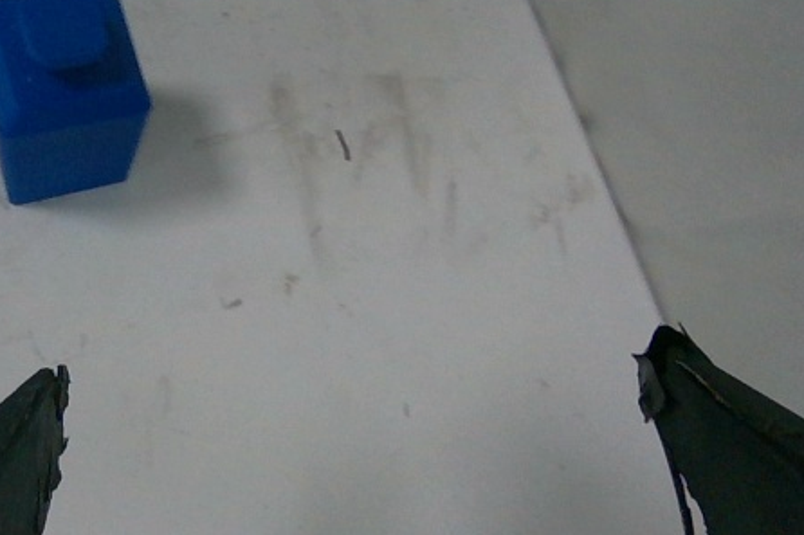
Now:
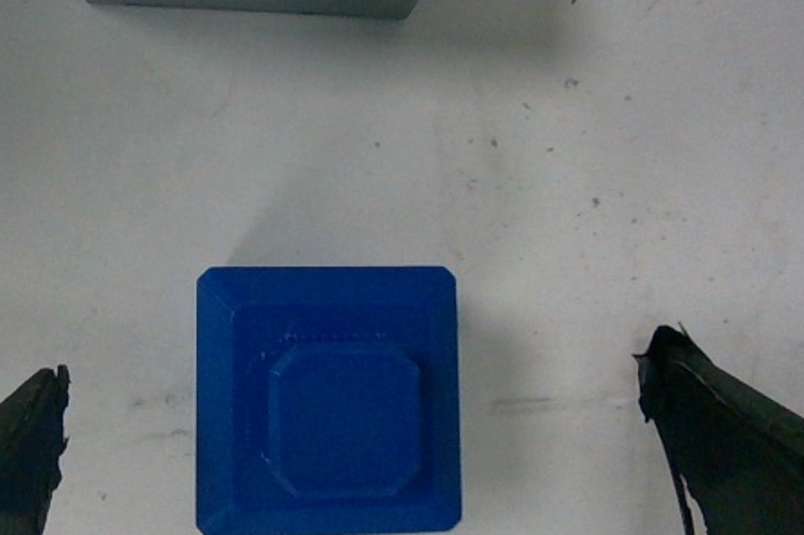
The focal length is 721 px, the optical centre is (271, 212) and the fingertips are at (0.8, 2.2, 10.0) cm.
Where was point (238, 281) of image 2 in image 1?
out of view
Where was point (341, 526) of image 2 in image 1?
[78, 115]
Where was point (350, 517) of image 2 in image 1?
[85, 102]
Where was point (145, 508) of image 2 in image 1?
out of view
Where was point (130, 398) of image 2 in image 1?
out of view
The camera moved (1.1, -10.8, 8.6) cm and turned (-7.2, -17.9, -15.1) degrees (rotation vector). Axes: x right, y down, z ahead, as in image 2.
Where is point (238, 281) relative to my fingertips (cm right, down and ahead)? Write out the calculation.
Match in image 1: out of view, so can't triangulate
Depth by eye ≈ 11.9 cm
Right of the camera = (x − centre x) × depth ÷ focal length = (238 − 271) × 11.9 ÷ 721 = -0.5 cm
Down from the camera = (y − centre y) × depth ÷ focal length = (281 − 212) × 11.9 ÷ 721 = 1.1 cm
Offset = (right, down, depth) − fingertips = (-0.5, 1.1, 11.9) − (0.8, 2.2, 10.0) = (-1.3, -1.1, 1.9) cm
Is that point where the fingertips would close? no
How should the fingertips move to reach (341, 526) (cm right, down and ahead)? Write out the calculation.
Match in image 1: (78, 115)
Lens distortion: small
Corrected for the turn = (78, 115) rotated by (7.2, 17.9, 15.1) degrees = (347, 7)
Shift in y = 7 − 526 = -519 px
Pixels from centre = 7 − 212 = -205 px
Depth = (focal length × move down − pixels from centre × move ahead) ÷ shift = (721 × (-10.8) − (-205) × 8.6) ÷ (-519) = (-7786.8 − (-1763)) ÷ (-519) = -6023.8 ÷ (-519) = 11.6 cm
Right of the camera = (x − centre x) × depth ÷ focal length = (341 − 271) × 11.6 ÷ 721 = 1.1 cm
Down from the camera = (y − centre y) × depth ÷ focal length = (526 − 212) × 11.6 ÷ 721 = 5.1 cm
Offset = (right, down, depth) − fingertips = (1.1, 5.1, 11.6) − (0.8, 2.2, 10.0) = (0.3, 2.9, 1.6) cm
Is that point where the fingertips would close? no
